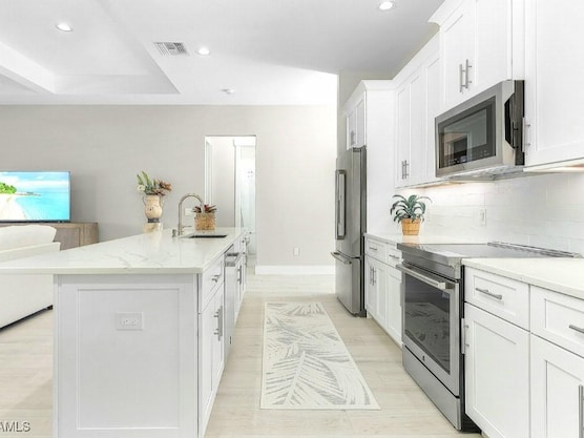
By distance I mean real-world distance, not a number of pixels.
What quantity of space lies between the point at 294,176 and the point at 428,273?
15.2ft

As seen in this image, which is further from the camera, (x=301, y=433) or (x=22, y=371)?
(x=22, y=371)

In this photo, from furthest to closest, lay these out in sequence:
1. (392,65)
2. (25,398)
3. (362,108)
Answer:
(392,65) > (362,108) > (25,398)

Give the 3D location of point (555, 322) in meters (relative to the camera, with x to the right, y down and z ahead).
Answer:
(0.86, 0.34, 1.31)

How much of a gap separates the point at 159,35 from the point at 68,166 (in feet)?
12.3

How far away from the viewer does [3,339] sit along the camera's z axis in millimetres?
3262

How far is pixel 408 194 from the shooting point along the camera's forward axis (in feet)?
12.8

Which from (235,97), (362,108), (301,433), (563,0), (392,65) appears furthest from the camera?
(235,97)

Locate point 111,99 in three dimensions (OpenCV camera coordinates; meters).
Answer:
(-2.78, -1.85, 6.24)

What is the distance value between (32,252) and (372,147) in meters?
3.36

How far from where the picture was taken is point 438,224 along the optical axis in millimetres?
3454

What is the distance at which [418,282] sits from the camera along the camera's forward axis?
232cm

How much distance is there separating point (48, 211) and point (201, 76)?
340cm

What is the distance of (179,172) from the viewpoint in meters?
6.66

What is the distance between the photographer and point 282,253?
21.7 ft

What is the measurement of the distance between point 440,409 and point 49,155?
22.5 feet

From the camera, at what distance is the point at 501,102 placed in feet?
5.97

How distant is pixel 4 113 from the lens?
6545mm

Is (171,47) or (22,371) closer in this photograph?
(22,371)

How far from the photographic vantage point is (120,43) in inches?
185

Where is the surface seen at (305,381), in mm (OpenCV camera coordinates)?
(81, 1003, 2478)

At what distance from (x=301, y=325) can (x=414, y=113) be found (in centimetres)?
208

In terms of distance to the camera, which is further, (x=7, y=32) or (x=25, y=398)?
(x=7, y=32)
